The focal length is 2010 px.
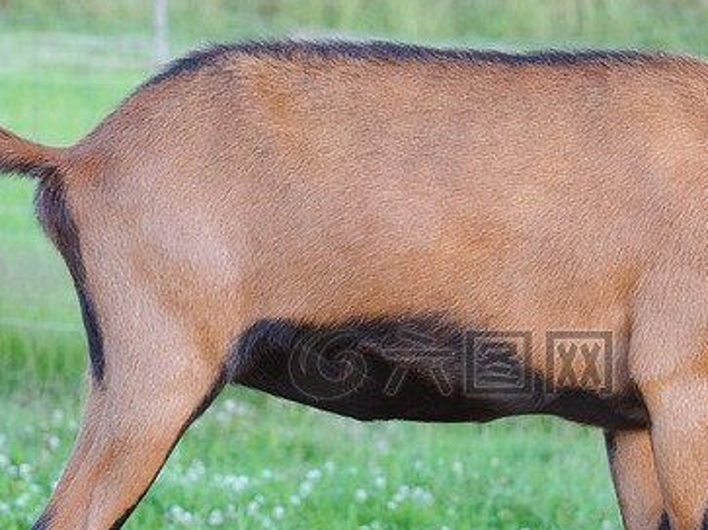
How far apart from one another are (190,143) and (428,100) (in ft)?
1.56

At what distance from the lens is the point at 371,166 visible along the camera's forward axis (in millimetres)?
3837

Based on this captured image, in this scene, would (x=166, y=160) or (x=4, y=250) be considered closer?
(x=166, y=160)

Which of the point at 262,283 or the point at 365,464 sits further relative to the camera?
the point at 365,464

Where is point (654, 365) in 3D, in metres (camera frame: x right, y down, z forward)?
(0.57, 0.19, 3.81)

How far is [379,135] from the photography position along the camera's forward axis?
12.7 feet

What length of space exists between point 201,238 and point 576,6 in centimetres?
1353

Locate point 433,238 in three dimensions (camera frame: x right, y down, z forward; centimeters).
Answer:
(15, -5, 379)

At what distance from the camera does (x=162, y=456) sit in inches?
147

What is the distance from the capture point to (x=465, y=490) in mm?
7320

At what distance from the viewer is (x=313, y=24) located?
17.7m

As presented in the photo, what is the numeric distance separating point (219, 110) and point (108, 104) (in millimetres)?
10408

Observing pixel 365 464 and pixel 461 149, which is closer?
pixel 461 149

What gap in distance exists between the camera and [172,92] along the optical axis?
395 cm

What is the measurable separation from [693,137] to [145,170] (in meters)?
1.08

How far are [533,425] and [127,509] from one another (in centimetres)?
496

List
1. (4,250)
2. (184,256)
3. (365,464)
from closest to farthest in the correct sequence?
(184,256), (365,464), (4,250)

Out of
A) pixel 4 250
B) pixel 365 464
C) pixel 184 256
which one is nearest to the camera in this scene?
pixel 184 256

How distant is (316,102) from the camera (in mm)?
3925

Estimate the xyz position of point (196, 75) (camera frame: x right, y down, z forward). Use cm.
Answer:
(-31, -37, 398)

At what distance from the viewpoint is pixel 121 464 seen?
371cm

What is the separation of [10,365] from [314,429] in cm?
165

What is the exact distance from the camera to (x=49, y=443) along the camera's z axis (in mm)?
7745
